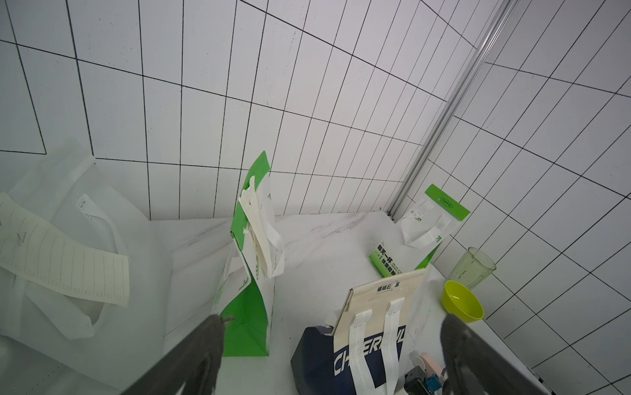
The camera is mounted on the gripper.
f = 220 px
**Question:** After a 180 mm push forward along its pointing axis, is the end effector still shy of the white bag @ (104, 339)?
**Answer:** No.

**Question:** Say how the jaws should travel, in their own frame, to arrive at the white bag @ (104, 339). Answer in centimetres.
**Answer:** Left by 22.8 cm, down by 13.4 cm and forward by 7.9 cm.

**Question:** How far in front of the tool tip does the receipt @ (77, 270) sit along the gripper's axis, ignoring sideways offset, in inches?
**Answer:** 4.2 in.

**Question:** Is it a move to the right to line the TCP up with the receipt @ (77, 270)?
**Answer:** No.

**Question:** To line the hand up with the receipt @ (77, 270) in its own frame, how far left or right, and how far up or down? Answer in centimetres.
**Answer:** Left by 25.3 cm and down by 7.4 cm.

